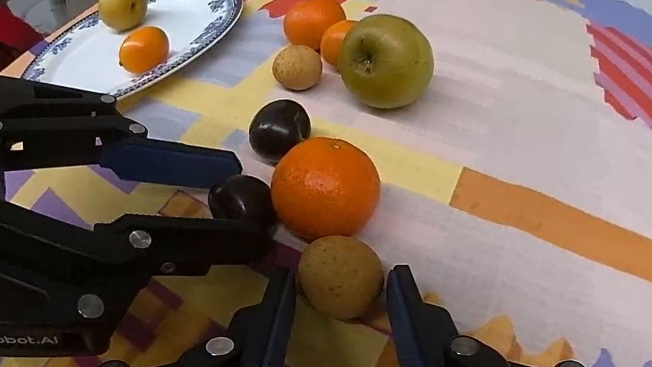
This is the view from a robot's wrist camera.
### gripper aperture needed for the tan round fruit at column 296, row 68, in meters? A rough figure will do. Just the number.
0.03

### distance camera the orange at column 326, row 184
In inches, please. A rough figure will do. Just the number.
5

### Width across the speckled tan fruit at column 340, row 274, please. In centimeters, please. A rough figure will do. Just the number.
3

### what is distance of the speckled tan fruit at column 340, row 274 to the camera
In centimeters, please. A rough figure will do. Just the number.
11

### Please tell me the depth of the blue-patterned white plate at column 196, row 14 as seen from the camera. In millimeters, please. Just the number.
284

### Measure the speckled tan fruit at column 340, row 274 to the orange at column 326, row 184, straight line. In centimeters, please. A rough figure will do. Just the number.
3

